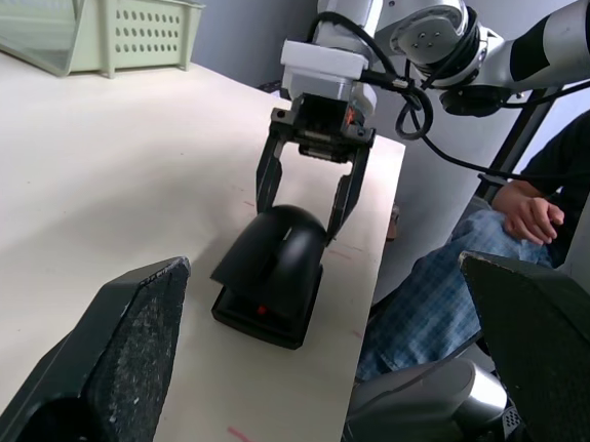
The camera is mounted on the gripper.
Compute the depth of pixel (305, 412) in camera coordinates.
20.2 cm
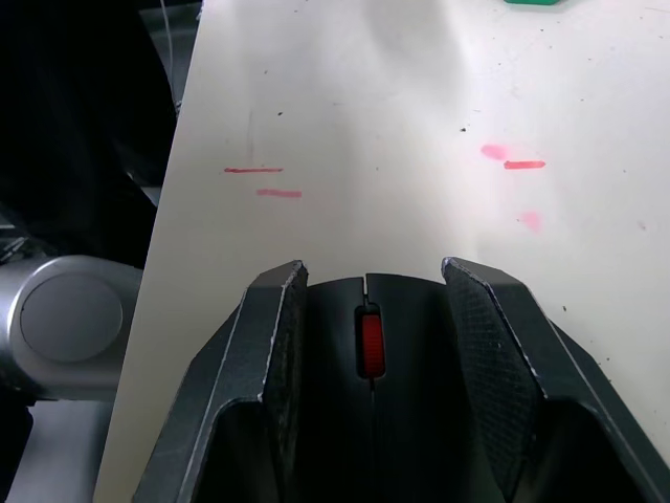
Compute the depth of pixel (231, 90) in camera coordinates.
16.2 cm
